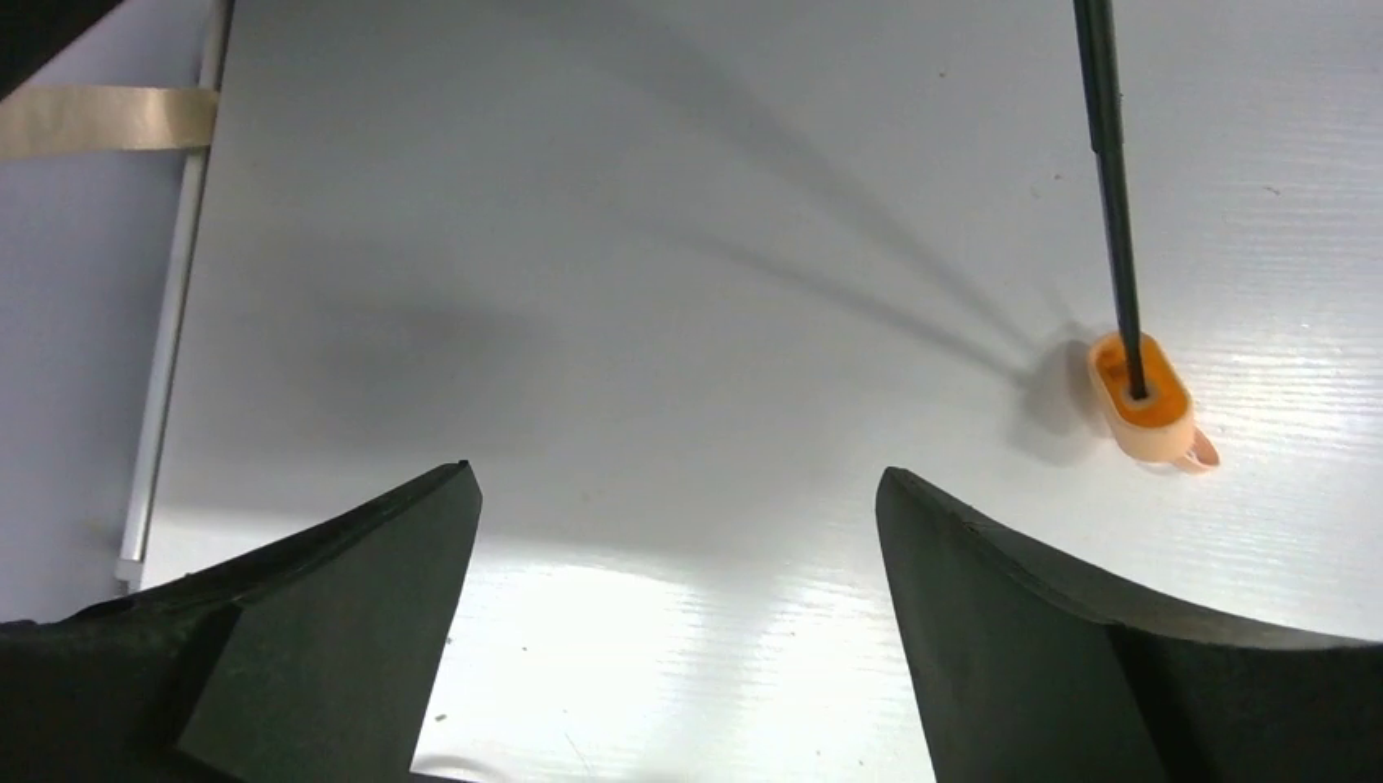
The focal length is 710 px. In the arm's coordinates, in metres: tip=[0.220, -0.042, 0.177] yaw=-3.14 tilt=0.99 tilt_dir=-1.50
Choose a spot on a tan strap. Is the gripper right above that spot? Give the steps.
Tan strap: pixel (83, 118)
Going straight down, the gripper lands at: (733, 473)
Offset right in the picture ≈ -0.317 m
Offset up in the picture ≈ 0.170 m
Picture right, in the arm's axes = (cos(yaw), sin(yaw)) = (cos(-3.14), sin(-3.14)) = (-1.000, -0.002)
Picture up, in the arm's axes = (-sin(yaw), cos(yaw)) = (0.002, -1.000)
Move = offset right * picture right + offset up * picture up = -0.317 * (-1.000, -0.002) + 0.170 * (0.002, -1.000) = (0.317, -0.169) m
Goal = tip + move = (0.220, -0.042) + (0.317, -0.169) = (0.537, -0.211) m
Distance to move = sqrt(0.317^2 + (-0.169)^2) = 0.359 m
Lined up (within 0.02 m)? 0.359 >= 0.02, so no
